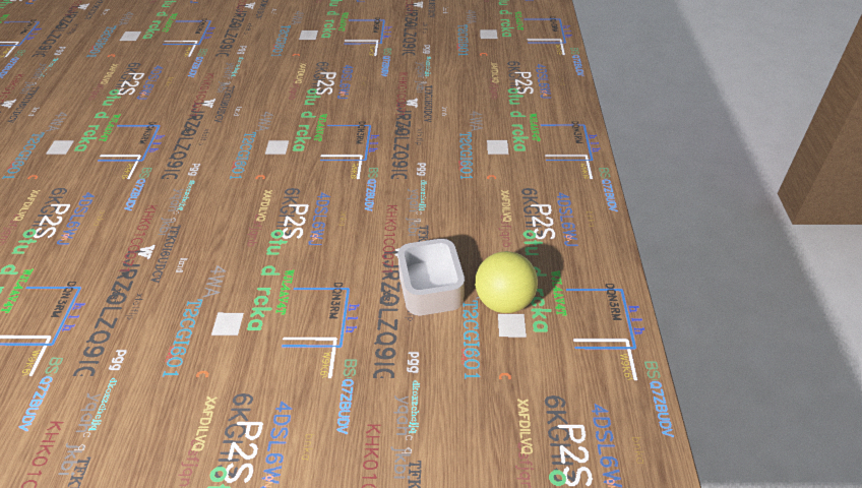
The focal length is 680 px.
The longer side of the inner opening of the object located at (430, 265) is 6 centimeters.
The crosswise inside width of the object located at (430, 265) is 5 centimeters.
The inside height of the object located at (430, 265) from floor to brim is 3 centimeters.
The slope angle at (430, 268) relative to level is 0°.
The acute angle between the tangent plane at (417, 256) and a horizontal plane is 90°.
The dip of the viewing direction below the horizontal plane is 46°.
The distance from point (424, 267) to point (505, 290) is 12 centimeters.
